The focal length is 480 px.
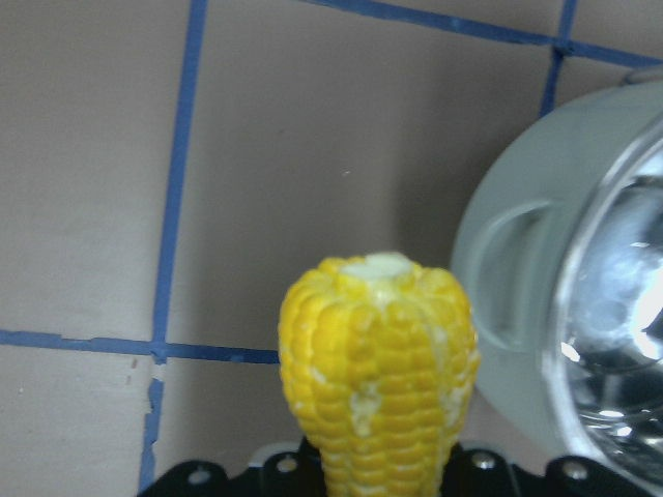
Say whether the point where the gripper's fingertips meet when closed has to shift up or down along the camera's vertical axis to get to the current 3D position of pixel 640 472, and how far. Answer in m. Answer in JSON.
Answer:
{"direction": "down", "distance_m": 0.072}

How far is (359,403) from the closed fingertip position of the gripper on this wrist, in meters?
0.061

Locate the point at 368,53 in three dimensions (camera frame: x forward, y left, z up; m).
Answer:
(0.331, -0.022, 0.134)

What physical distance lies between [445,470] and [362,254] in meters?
0.234

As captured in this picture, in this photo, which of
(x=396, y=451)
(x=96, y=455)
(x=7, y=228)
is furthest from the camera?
(x=96, y=455)

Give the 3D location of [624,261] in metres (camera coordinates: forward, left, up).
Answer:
(0.333, -0.201, -0.010)

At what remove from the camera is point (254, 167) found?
0.331 m

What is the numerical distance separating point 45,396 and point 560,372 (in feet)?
1.073

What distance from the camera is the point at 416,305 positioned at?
108 mm

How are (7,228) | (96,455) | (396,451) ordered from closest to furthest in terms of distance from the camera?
(396,451)
(7,228)
(96,455)

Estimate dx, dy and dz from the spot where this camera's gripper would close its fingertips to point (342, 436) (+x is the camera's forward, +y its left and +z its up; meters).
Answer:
(-0.052, 0.010, 0.016)

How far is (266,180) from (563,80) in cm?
23.0

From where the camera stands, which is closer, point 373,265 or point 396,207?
point 373,265

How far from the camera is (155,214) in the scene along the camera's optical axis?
32.6 cm

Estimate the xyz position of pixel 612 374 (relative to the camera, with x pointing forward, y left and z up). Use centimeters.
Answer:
(33.7, -19.5, -8.9)

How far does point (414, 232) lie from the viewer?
1.155ft

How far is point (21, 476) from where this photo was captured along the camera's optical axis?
335 mm

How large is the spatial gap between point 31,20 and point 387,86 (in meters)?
0.233

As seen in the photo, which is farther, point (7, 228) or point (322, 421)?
point (7, 228)

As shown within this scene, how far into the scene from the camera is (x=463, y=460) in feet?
0.381

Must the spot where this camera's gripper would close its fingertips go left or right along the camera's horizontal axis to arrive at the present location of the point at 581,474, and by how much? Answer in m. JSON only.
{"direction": "right", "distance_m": 0.042}

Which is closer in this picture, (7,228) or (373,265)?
(373,265)

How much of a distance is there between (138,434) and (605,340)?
33.9 cm

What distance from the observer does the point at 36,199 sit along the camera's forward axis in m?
0.314

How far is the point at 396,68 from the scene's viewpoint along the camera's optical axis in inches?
13.19

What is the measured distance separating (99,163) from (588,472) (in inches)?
12.48

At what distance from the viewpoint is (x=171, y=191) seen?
1.065 ft
